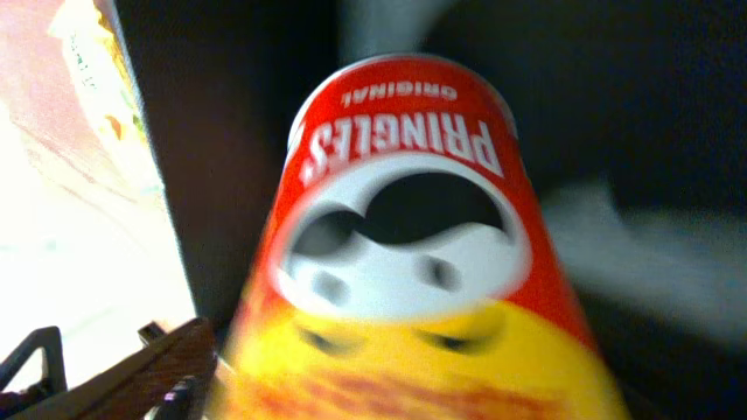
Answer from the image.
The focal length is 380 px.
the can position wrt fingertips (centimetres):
right: 0.7, up: 3.2, back: 2.6
